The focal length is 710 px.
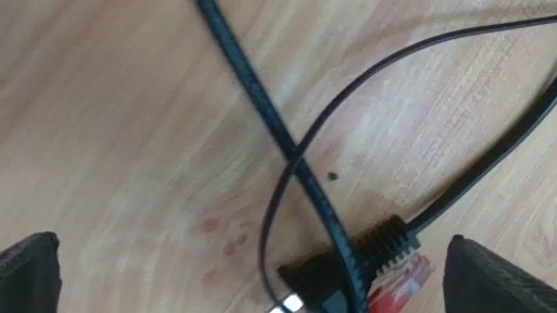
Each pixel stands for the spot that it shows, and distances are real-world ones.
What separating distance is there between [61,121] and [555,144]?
0.148m

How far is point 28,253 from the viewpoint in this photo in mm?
127

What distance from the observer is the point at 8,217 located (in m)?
0.207

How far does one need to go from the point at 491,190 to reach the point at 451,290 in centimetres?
8.8

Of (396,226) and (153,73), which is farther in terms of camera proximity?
(396,226)

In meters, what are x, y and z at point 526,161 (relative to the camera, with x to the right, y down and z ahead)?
(0.077, 0.002, 0.222)

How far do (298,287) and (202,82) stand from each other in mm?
74

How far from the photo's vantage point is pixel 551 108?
0.696 feet

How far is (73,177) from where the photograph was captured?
204 mm

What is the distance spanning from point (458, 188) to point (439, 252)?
0.97 inches

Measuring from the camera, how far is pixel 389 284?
0.231m

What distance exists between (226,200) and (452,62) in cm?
7.7

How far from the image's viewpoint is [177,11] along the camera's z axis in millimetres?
187

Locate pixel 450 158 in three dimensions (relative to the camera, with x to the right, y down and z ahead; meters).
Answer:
(0.052, 0.001, 0.218)

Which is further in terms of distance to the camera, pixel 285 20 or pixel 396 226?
pixel 396 226

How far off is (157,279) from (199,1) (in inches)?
3.56

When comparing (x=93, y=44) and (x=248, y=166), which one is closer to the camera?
(x=93, y=44)

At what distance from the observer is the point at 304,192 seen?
0.700 feet

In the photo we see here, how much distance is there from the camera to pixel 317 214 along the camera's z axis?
0.221 metres

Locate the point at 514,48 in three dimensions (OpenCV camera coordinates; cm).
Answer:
(6.7, -3.1, 20.4)

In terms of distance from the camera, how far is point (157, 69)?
19.3 cm
